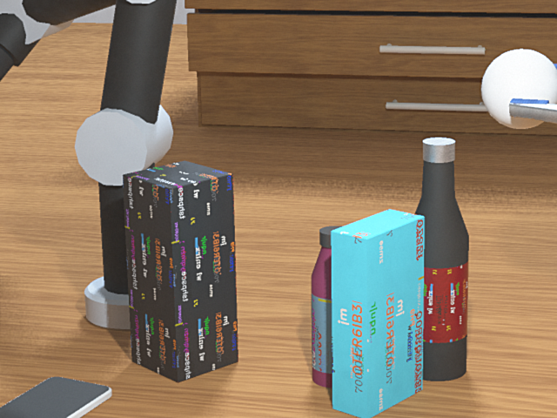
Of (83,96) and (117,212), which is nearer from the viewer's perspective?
(117,212)

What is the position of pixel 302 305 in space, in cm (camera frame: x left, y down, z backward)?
(-2.7, 10.8, -156.8)

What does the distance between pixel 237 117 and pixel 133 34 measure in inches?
39.37

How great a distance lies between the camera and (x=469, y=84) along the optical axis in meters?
2.317

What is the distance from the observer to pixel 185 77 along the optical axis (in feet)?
9.527

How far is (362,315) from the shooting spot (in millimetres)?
1246

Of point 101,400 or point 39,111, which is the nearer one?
point 101,400

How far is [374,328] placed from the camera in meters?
1.255

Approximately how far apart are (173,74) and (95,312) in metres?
1.492

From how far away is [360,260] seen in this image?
1233 mm

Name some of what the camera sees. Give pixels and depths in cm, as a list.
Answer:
- box [377,312]: 125.4 cm

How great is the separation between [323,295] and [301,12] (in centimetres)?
132.5

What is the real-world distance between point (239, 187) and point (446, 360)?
76.3 cm

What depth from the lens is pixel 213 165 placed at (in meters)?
2.186

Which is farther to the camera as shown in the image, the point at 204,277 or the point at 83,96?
the point at 83,96

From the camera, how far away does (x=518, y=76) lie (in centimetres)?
114.9

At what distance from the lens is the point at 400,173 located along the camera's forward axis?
83.40 inches

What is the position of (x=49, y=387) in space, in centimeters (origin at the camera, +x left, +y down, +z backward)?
(21.9, 17.0, -133.7)
